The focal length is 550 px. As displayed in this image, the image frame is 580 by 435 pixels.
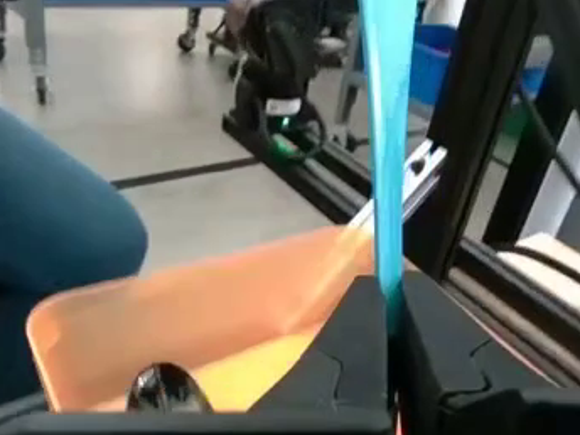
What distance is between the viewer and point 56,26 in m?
3.12

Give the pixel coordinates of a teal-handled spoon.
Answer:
[376,71]

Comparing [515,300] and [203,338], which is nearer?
[203,338]

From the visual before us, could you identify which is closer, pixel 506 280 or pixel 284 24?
pixel 506 280

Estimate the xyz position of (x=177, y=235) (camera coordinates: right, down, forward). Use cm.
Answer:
(-32.4, 5.1, 161.0)

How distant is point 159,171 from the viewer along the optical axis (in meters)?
1.88

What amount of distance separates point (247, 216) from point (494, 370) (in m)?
1.69

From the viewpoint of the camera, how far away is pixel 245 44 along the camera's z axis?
50.6 centimetres

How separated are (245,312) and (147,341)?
0.179 ft

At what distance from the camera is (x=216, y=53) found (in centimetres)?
316.3

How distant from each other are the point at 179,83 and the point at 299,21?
89.67 inches

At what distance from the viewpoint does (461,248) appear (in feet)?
1.31

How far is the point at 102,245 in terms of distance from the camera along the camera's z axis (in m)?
0.47

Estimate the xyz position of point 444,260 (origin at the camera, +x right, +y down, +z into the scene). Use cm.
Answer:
(10.3, 2.9, 36.1)

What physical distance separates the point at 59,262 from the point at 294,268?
23.6 centimetres

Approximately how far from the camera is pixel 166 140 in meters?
2.10

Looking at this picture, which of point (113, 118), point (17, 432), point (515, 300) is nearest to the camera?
point (17, 432)

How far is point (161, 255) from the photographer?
60.04 inches
